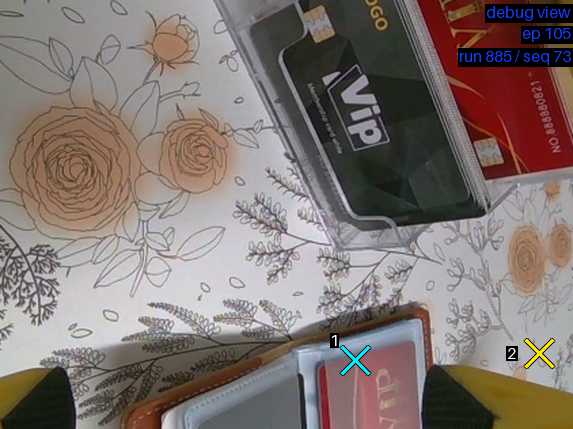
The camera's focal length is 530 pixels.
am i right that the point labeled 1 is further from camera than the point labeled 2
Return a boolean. False
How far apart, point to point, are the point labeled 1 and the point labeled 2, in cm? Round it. 17 centimetres.
